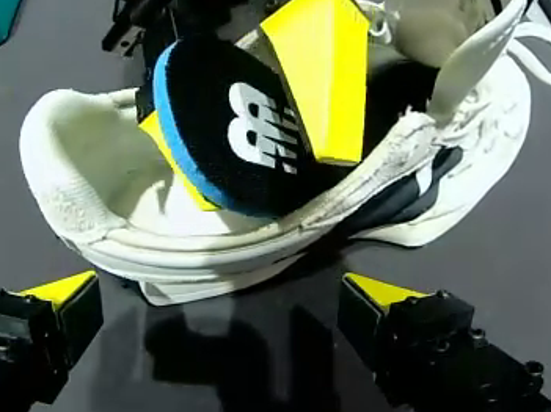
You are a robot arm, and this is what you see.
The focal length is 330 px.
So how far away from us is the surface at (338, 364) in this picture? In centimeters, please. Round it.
About 17 cm
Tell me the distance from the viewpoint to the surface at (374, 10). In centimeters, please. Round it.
About 11 cm
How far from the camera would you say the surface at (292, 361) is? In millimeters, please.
About 169 mm
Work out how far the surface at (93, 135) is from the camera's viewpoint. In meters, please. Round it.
About 0.10 m
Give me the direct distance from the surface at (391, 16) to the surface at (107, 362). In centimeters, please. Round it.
About 23 cm
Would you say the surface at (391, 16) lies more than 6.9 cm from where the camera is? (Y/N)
Y
